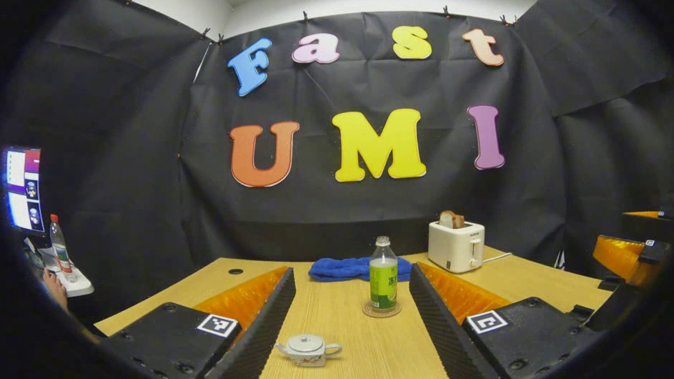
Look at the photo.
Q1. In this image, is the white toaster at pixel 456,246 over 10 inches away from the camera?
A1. yes

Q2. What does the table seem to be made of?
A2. The table seems to be made of wood.

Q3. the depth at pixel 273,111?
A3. 35 inches

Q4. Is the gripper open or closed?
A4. The gripper is open.

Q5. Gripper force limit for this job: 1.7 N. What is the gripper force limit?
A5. 1.7 N

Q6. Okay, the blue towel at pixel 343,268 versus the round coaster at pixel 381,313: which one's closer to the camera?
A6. the round coaster

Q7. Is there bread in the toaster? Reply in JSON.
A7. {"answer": "yes"}

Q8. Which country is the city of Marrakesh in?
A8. Morocco

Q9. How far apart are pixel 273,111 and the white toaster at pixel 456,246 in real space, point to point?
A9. 35 inches

